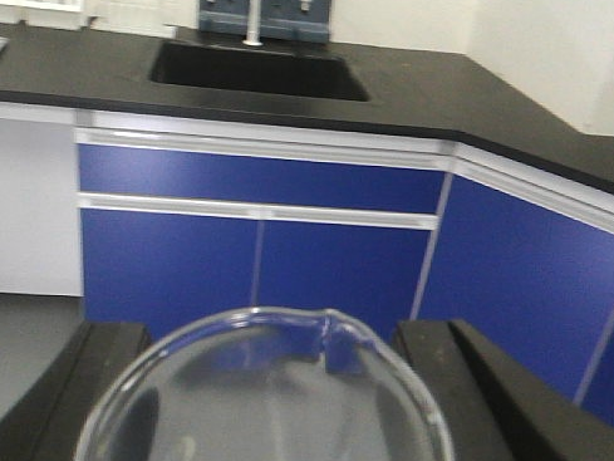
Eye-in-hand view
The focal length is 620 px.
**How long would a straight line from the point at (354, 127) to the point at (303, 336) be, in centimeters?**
Looks like 116.6 cm.

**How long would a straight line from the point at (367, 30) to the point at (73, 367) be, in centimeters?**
Looks like 190.6 cm.

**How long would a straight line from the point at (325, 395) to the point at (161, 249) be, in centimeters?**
Looks like 128.1 cm.

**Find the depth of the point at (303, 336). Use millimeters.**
Looks like 109 mm.

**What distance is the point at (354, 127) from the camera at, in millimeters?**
Approximately 1249 mm.

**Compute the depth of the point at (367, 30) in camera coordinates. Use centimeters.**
Roughly 188.6 cm from the viewpoint.

